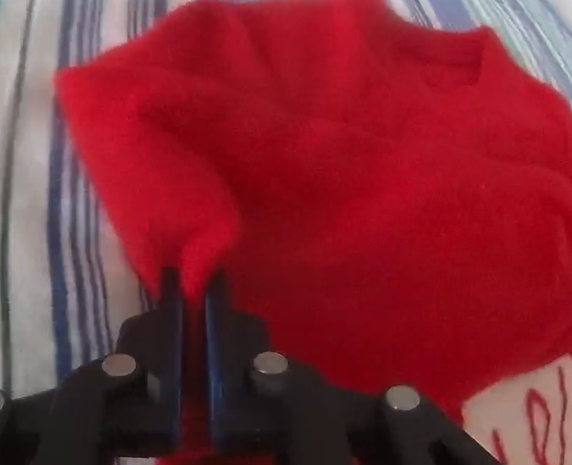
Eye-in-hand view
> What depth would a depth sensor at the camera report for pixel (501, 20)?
34.3 centimetres
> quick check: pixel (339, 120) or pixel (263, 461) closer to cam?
Pixel (263, 461)
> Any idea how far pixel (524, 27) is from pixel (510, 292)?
35.6 centimetres
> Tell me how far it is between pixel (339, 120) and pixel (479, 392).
12.6 centimetres
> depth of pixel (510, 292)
16.9 centimetres
